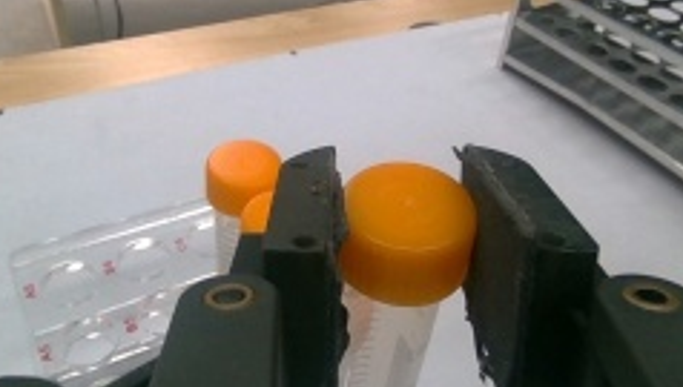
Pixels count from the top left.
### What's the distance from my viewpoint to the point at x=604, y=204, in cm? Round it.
36 centimeters.

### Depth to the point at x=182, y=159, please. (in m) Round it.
0.36 meters.

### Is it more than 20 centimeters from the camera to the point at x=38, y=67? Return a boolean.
True

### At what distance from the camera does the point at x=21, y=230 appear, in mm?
303 millimeters.

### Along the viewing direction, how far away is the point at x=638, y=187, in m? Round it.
0.37 meters.

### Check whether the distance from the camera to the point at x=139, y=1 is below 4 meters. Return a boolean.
True

